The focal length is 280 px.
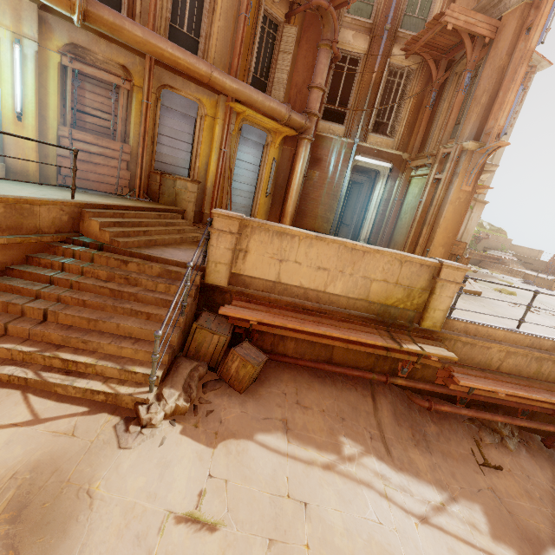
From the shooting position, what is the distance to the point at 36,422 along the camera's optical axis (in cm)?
343

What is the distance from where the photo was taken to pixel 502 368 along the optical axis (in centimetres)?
637

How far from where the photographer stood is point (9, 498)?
2.72 meters

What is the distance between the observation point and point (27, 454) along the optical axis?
3.09 metres

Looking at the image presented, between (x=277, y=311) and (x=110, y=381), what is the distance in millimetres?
3038

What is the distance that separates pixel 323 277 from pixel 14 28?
342 inches

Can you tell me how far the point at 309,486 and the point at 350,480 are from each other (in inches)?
29.7

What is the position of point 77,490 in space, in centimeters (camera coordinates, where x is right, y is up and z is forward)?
(-212, -226, 294)

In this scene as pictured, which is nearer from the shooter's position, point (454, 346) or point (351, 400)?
point (351, 400)

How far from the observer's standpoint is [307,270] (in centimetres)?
581

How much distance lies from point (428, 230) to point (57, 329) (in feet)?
35.0

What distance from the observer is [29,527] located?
260cm

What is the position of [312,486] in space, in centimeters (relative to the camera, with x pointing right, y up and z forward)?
(50, -297, 395)

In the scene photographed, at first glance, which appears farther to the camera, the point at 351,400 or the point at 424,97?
the point at 424,97

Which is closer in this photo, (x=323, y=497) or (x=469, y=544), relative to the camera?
(x=323, y=497)

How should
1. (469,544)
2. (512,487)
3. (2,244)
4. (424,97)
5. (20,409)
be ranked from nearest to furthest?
(20,409) < (469,544) < (2,244) < (512,487) < (424,97)

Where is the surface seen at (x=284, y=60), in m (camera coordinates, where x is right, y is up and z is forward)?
(0.28, 8.33, 10.64)

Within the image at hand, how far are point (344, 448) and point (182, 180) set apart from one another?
832 centimetres

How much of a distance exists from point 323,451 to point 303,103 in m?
12.1

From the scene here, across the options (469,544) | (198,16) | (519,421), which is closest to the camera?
(469,544)

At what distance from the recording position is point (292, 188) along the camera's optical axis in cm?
1165

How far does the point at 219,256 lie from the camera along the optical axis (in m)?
5.61

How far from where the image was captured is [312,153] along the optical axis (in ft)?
39.2
